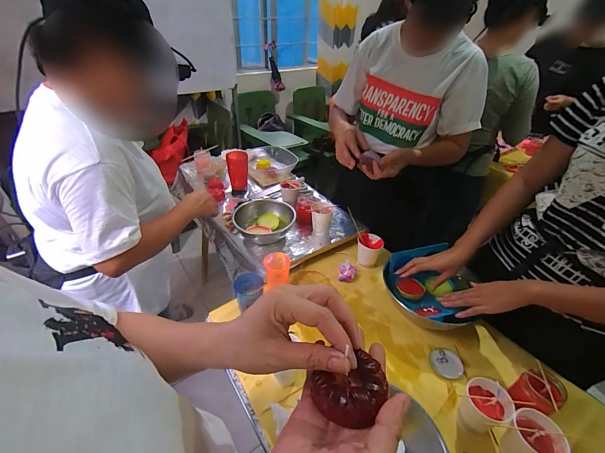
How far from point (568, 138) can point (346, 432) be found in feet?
2.414

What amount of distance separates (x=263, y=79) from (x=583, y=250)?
205.2 cm

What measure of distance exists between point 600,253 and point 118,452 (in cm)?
73.6

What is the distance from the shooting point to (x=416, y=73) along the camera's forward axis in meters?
0.820

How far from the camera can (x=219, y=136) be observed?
6.409ft

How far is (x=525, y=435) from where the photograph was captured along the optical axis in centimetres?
47.7

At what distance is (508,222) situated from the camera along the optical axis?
72.7 centimetres

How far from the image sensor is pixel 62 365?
18.3 cm

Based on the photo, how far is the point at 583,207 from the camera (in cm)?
55.8

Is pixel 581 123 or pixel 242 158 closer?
pixel 581 123

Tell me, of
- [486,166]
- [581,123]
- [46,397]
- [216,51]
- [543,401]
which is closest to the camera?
[46,397]

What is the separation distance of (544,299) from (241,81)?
208.3 centimetres

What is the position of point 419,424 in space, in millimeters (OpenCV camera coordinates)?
(205, 348, 512)

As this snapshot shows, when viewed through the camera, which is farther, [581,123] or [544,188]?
[544,188]

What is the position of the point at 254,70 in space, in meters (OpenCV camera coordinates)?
(-0.351, -1.139, 2.127)

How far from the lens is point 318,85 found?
239.9 centimetres

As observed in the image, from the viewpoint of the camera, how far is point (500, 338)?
69.2cm

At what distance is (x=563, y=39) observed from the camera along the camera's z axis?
152.6 centimetres

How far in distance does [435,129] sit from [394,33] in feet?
0.947

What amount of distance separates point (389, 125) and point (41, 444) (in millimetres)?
925

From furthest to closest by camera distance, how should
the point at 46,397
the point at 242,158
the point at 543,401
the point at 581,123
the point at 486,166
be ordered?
1. the point at 486,166
2. the point at 242,158
3. the point at 581,123
4. the point at 543,401
5. the point at 46,397

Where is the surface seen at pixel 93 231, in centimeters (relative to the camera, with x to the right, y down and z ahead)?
(-40.2, 0.9, 55.6)

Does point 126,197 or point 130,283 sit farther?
point 130,283
